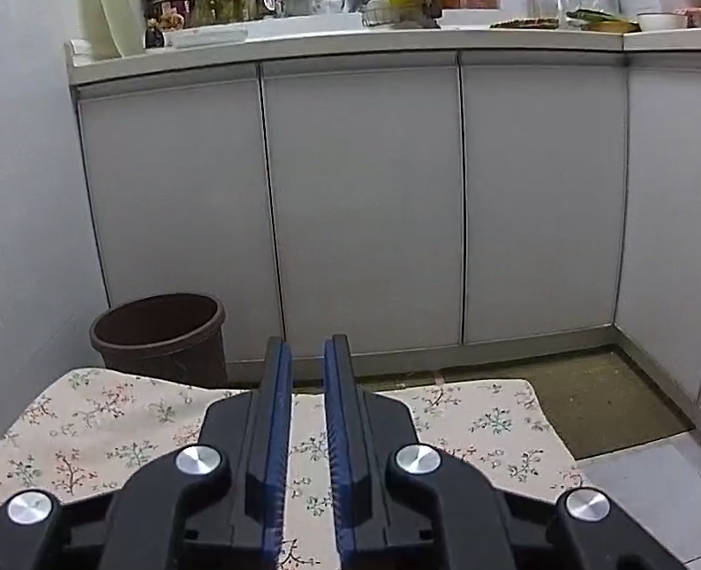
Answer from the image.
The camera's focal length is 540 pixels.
Judging from the image, how far is the spot at x=374, y=16 from the spot at x=146, y=206? Report lengths in centimetres. Reply in plain English.

Around 80.8 cm.

Where along the depth axis is the spot at x=525, y=109, counting from the camera? Report lengths in centimetres. Reply in plain English.

The depth is 104.1 cm.

What is the depth value of the spot at x=374, y=16? Report lengths in centimetres. Reply in plain English.

It's 135.6 cm away.

What's the range from the camera to the spot at x=321, y=301? Report lengths in centimetres. Reply in plain English.

116.7 cm, roughly.

Out of the spot at x=48, y=413 and the spot at x=146, y=206, which is closer in? Reply in plain English.

I'd say the spot at x=48, y=413.

The spot at x=360, y=150 is how far from the camera? Report lengths in centimetres. Reply in plain English.

Maybe 105.4 cm.

what is distance of the spot at x=603, y=97 to the camera
Report lengths in centimetres. Reply in plain English.

Approximately 103.7 cm.

